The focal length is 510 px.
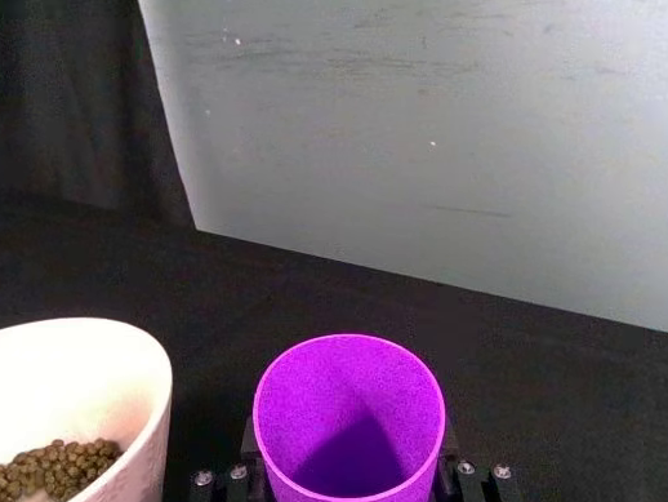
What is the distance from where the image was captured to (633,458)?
25.1 centimetres

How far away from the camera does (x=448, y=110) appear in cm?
65.4

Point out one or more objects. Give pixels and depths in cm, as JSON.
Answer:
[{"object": "dark curtain", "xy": [18, 65], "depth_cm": 74.2}]

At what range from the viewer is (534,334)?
0.340 metres

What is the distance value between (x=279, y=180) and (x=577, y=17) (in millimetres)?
476

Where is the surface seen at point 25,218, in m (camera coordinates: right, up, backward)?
(-0.386, 0.040, -0.615)

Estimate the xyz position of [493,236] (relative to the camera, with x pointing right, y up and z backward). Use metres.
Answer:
(0.212, 0.019, -0.688)

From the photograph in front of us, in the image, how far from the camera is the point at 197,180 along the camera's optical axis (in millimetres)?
940

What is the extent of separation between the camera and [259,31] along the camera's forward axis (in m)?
0.750

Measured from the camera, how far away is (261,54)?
76.3 centimetres

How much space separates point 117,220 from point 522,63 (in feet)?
1.661

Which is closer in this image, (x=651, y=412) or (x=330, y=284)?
(x=651, y=412)

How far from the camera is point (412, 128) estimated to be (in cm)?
68.7

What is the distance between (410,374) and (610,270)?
0.570 m

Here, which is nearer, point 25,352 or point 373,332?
point 25,352

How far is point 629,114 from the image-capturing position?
21.90 inches

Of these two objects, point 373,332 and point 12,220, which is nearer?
point 373,332

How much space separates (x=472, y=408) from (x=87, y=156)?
76.8 centimetres
